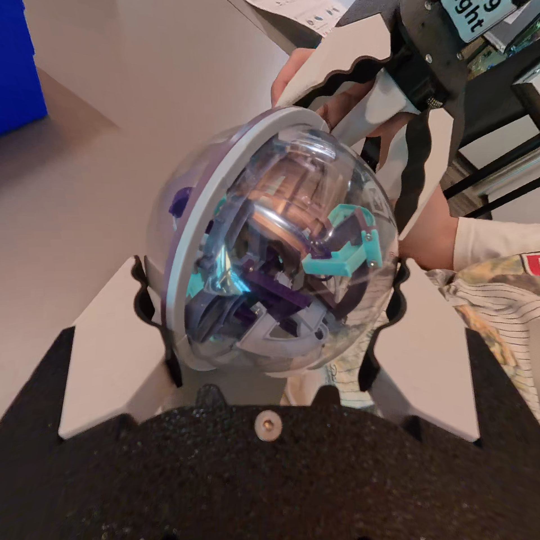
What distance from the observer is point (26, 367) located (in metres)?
0.144

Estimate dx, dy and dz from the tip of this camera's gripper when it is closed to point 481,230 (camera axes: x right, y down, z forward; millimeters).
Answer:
(320, -45, 190)

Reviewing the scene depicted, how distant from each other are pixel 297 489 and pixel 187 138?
0.317m

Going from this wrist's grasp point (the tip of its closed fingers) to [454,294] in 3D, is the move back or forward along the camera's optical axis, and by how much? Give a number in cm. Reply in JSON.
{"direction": "forward", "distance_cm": 14.0}

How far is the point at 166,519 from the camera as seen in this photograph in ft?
0.125

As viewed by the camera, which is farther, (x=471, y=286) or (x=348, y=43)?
(x=471, y=286)

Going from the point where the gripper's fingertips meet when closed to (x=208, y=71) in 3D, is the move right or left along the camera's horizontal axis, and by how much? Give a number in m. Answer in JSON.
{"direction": "left", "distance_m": 0.089}

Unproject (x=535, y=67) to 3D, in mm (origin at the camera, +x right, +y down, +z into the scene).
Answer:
(525, -400, 447)

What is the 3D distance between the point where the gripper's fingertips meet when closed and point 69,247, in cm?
15.9

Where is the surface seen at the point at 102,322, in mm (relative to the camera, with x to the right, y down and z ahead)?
(-59, 18, 80)

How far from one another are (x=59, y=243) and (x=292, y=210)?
18.8 centimetres

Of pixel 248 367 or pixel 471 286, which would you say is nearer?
pixel 248 367

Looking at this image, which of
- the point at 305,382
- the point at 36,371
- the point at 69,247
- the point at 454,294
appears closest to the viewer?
the point at 36,371

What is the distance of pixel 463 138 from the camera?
768mm

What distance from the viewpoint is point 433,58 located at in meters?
0.150

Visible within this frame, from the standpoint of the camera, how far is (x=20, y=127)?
19.3cm

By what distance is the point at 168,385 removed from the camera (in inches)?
2.72

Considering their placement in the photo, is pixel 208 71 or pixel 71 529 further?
pixel 208 71

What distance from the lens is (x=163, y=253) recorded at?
4.05 inches

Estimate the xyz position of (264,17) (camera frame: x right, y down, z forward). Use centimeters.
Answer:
(-1.2, -53.4, 47.9)

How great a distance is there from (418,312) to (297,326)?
1.97 inches

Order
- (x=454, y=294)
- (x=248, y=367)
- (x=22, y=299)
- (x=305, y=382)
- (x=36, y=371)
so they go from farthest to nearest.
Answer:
1. (x=454, y=294)
2. (x=305, y=382)
3. (x=22, y=299)
4. (x=248, y=367)
5. (x=36, y=371)

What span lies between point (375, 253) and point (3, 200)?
0.263m

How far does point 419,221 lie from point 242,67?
0.379 m

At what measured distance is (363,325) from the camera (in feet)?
0.408

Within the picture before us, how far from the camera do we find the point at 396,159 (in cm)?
17.2

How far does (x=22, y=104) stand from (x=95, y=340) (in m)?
0.237
